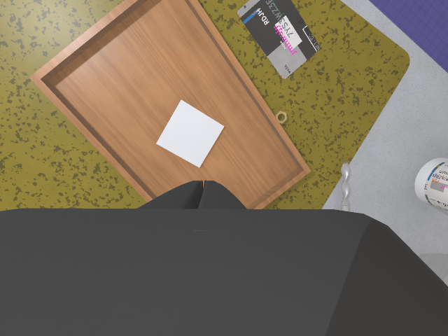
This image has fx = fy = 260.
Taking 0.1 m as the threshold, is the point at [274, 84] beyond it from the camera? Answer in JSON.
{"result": true}
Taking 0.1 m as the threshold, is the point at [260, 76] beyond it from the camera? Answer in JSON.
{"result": true}
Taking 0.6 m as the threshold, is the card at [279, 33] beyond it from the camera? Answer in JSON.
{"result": false}
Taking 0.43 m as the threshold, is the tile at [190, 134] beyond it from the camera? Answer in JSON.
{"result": false}
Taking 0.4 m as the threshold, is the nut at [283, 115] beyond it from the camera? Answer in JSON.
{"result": false}
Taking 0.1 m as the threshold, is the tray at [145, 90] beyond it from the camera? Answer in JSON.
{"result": true}
